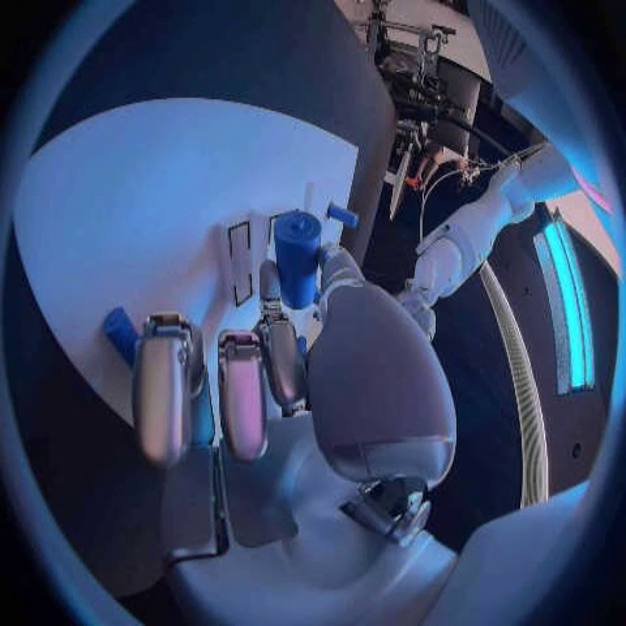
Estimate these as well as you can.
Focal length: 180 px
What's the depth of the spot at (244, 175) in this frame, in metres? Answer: 0.108m
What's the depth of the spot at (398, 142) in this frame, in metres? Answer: 1.083m
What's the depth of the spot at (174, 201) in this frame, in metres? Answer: 0.074m
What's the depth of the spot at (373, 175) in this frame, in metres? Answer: 0.404m
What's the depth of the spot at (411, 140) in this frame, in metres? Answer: 0.925m
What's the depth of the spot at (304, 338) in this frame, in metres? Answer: 0.373m
